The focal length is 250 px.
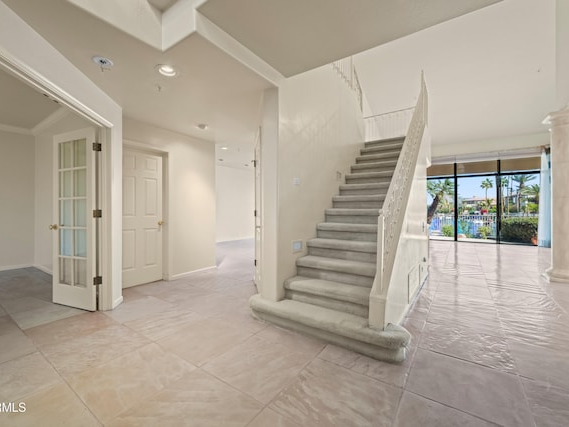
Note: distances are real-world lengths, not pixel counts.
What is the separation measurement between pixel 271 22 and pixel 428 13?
114 centimetres

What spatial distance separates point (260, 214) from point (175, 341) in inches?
63.0

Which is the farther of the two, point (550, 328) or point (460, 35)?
point (460, 35)

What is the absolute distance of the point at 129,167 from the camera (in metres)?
3.65

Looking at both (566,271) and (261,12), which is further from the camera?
(566,271)

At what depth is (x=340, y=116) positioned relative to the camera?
415cm

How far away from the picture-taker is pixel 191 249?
4.44 m

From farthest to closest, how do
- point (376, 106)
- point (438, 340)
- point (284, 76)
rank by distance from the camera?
1. point (376, 106)
2. point (284, 76)
3. point (438, 340)

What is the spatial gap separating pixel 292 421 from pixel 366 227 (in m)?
2.07

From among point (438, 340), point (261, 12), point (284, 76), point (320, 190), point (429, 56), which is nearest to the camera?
point (261, 12)

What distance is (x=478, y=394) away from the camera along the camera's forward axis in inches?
63.1

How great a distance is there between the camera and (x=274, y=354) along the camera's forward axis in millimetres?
2003

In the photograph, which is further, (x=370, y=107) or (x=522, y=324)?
(x=370, y=107)

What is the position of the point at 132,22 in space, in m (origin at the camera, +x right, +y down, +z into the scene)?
(-1.15, -1.43, 1.81)

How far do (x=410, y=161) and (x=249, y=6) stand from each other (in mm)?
2194

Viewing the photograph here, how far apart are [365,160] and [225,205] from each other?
19.5 feet

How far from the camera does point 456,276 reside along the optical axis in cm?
431

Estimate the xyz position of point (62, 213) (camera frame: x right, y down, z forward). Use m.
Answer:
(-2.82, 0.00, 3.02)

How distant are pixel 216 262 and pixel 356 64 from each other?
4.81 meters

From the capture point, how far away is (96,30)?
5.72ft

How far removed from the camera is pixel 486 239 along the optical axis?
8693 millimetres

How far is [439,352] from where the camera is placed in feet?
6.78

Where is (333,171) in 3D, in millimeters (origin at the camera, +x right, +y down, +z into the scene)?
(730, -640, 3838)
